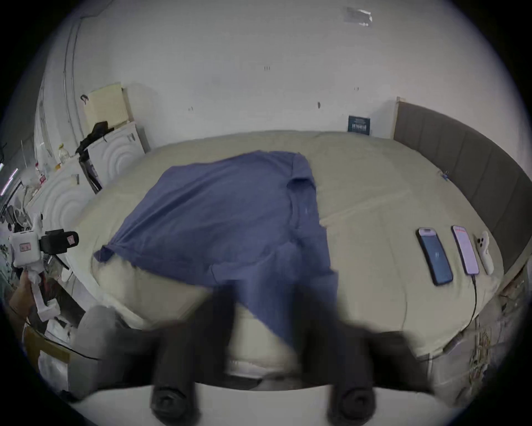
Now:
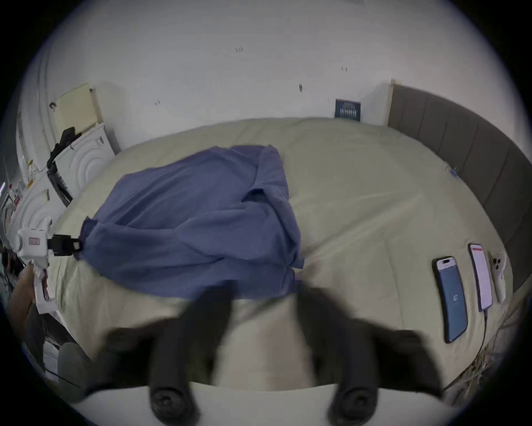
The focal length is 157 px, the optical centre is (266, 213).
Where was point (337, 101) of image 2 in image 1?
[350, 117]
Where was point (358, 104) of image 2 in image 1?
[368, 120]
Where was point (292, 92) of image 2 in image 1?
[310, 108]
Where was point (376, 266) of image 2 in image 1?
[374, 225]
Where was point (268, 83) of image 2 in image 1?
[291, 99]
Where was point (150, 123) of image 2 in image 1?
[181, 126]
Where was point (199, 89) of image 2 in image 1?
[230, 100]
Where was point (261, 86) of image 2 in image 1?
[286, 102]
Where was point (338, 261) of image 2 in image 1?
[350, 220]
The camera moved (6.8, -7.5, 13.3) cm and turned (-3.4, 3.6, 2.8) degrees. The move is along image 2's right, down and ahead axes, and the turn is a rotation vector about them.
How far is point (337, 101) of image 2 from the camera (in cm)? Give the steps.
Same point in image 1: (350, 117)
Lens distortion: too large to triangulate
Depth by eye ~ 74.7 cm
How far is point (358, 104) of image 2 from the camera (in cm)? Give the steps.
Same point in image 1: (368, 120)
Lens distortion: too large to triangulate
Depth by eye ~ 73.3 cm
